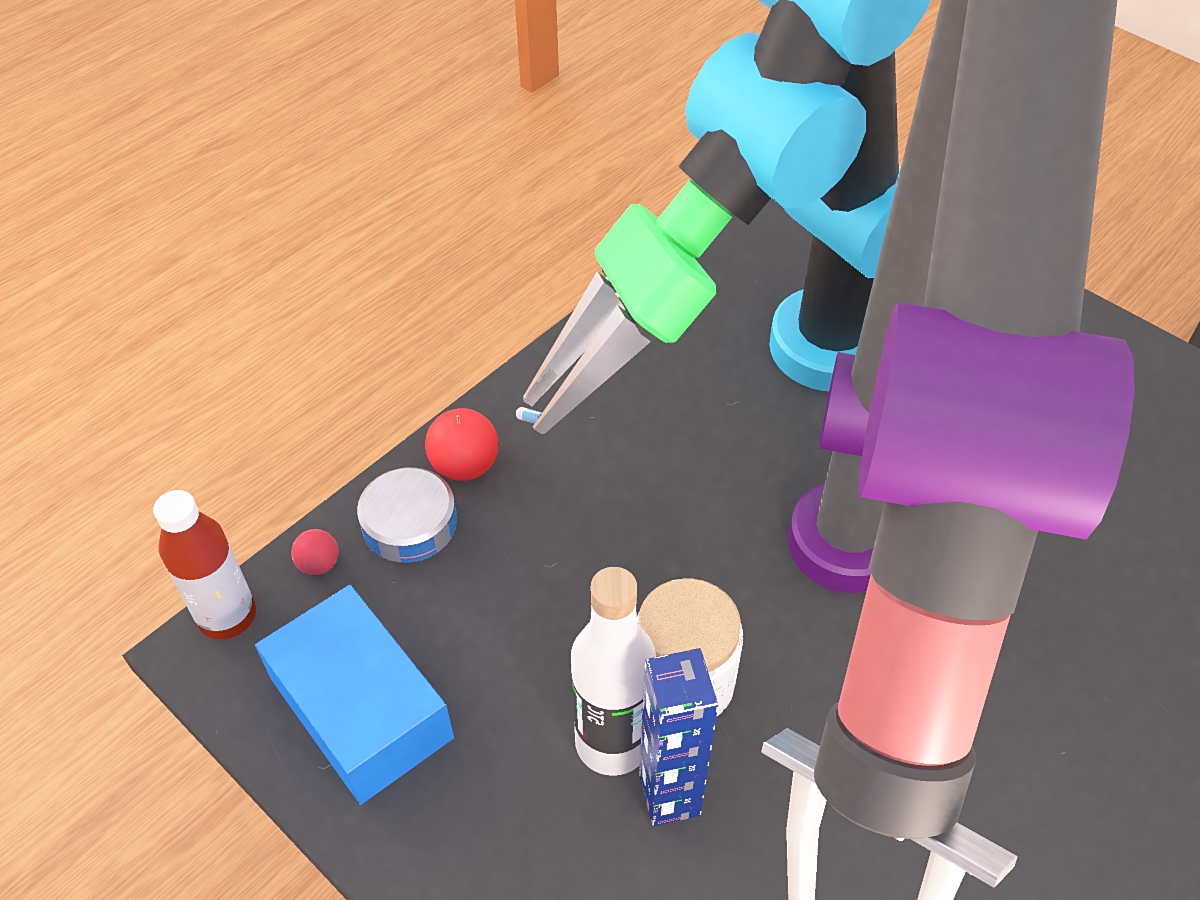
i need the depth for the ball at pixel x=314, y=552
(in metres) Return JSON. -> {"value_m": 1.027}
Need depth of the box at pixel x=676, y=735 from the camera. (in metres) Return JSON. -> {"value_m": 0.794}
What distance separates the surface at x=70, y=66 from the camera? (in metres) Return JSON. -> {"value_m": 2.637}
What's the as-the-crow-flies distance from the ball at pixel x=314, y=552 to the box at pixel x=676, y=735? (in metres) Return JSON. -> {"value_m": 0.388}
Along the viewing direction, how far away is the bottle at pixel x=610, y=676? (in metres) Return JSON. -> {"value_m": 0.823}
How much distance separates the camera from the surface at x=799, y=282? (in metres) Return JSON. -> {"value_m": 1.277}
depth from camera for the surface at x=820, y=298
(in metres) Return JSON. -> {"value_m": 1.127}
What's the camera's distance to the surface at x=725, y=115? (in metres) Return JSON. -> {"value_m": 0.871}
